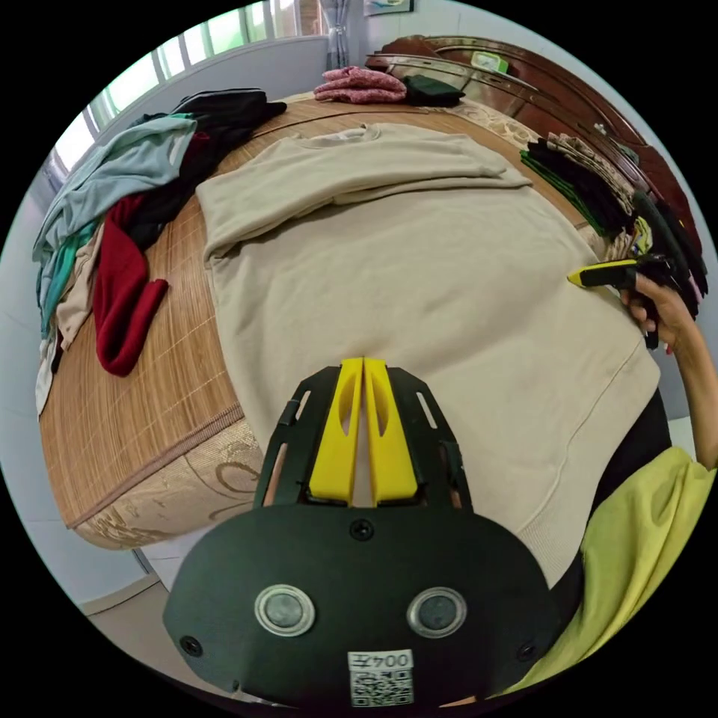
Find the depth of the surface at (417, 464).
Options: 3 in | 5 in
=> 3 in
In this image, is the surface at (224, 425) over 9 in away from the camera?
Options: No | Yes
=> No
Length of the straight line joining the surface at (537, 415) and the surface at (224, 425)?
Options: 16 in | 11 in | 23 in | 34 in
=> 11 in
